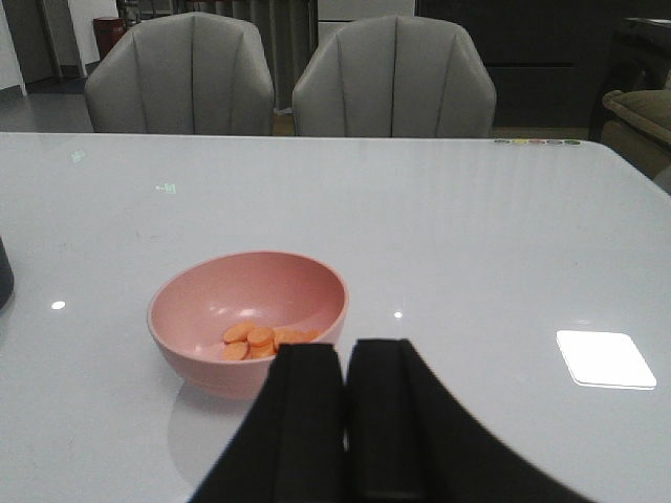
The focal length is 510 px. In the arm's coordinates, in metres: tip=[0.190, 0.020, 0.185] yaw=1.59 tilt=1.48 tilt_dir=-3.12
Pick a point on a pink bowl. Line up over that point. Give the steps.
Pink bowl: pixel (245, 309)
Going straight down, the gripper lands at: (345, 381)
Gap right in the image ≈ -0.083 m
Gap up in the image ≈ 0.263 m
Image right, in the arm's axes = (cos(yaw), sin(yaw)) = (cos(1.59), sin(1.59)) = (-0.019, 1.000)
Image up, in the arm's axes = (-sin(yaw), cos(yaw)) = (-1.000, -0.019)
Move = gap right × image right + gap up × image up = -0.083 × (-0.019, 1.000) + 0.263 × (-1.000, -0.019) = (-0.261, -0.088) m
Target = tip + move = (0.190, 0.020) + (-0.261, -0.088) = (-0.071, -0.068) m
Distance to move = √((-0.261)² + (-0.088)²) = 0.275 m
Lined up before the move (within 0.02 m)? 0.275 ≥ 0.02, so no
